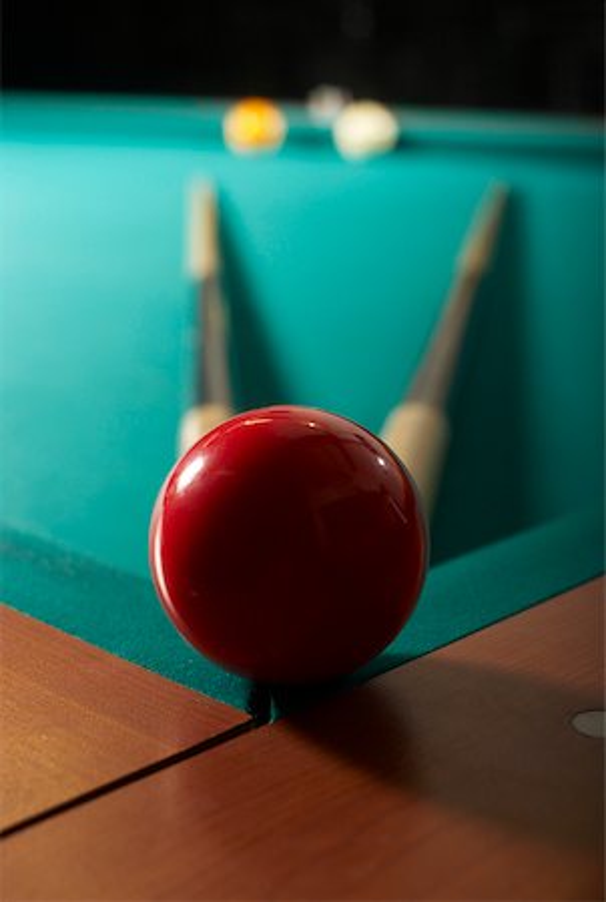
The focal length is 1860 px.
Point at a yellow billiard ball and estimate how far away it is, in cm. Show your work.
Location: (253, 127)
Endpoints: (223, 131), (285, 121)
Size in pixels = sqrt((285 - 223)**2 + (131 - 121)**2) = 63 px
Real size ~ 6.1 cm
Distance = focal length * real size / size in pixels = 1860 * 6.1 / 63 = 180.1 cm
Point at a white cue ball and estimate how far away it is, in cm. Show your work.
Location: (366, 131)
Endpoints: (334, 139), (396, 121)
Size in pixels = sqrt((396 - 334)**2 + (139 - 121)**2) = 65 px
Real size ~ 6.0 cm
Distance = focal length * real size / size in pixels = 1860 * 6.0 / 65 = 171.7 cm
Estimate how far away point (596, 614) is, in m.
0.88
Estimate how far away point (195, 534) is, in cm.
80.7
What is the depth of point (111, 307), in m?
1.30
